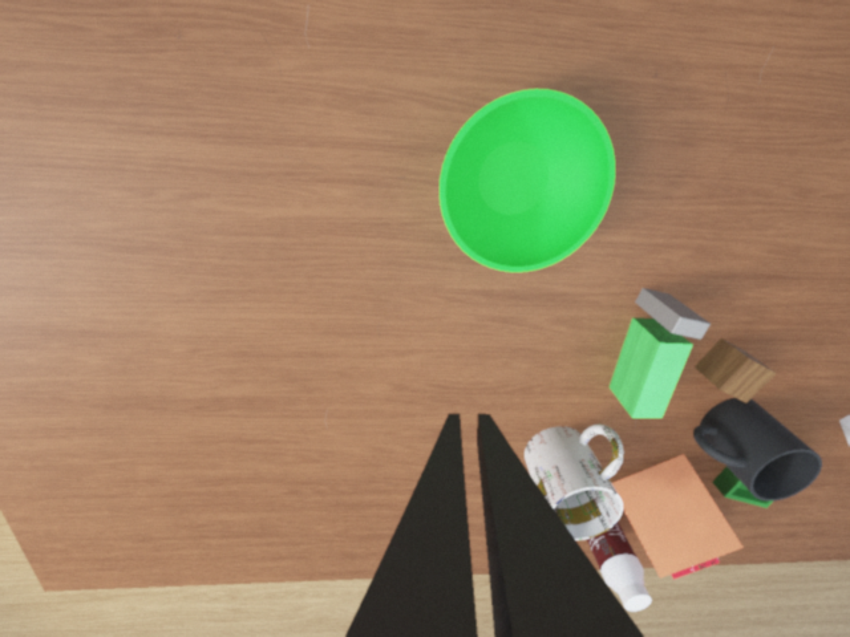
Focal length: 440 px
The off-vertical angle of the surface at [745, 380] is 90°.
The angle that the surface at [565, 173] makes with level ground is 36°.
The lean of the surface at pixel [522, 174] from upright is 90°.
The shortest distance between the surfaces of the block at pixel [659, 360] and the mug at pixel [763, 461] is 6.9 cm.
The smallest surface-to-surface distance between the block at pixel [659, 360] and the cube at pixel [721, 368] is 5.7 cm.
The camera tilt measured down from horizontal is 62°.
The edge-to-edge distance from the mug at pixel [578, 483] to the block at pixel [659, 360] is 2.4 cm.
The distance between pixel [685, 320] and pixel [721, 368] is 12.1 cm.
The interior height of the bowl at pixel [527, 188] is 4.0 cm.
